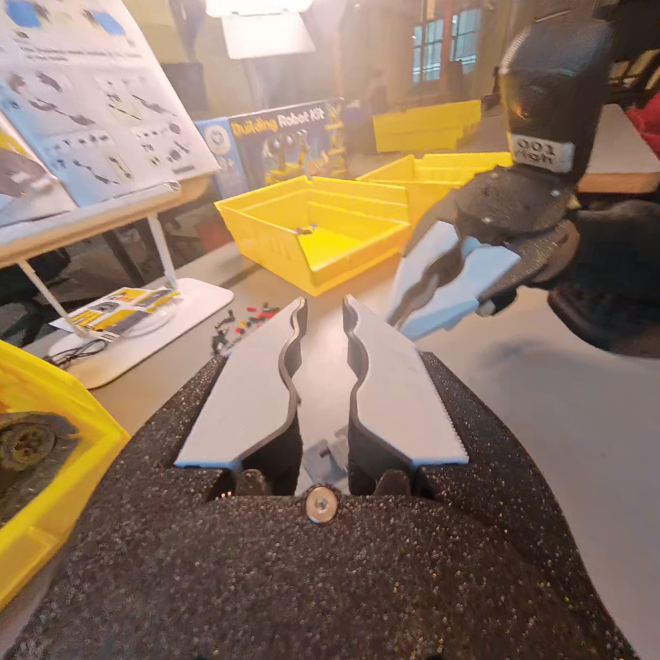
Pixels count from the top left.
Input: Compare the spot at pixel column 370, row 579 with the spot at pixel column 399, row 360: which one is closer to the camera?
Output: spot at pixel column 370, row 579
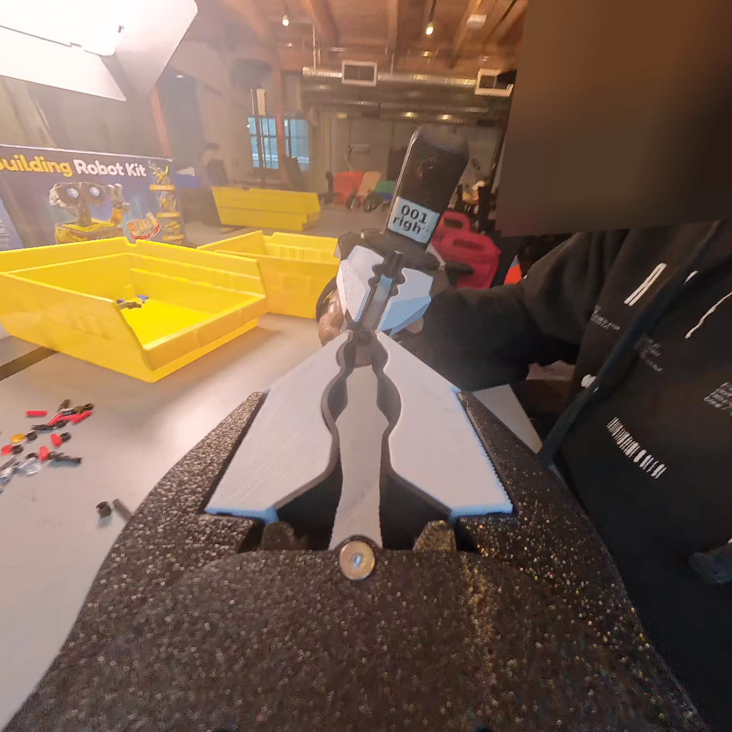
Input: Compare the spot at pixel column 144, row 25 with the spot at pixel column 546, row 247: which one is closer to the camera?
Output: spot at pixel column 144, row 25
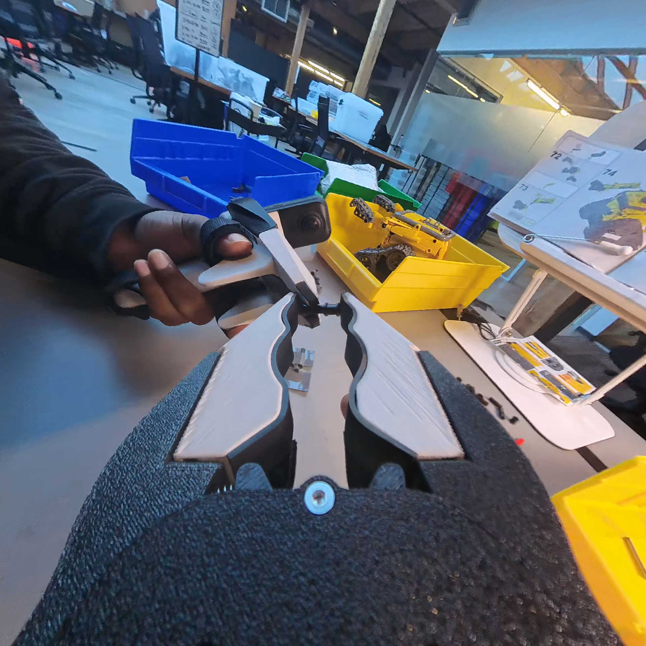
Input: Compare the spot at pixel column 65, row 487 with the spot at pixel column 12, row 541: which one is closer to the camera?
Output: spot at pixel column 12, row 541
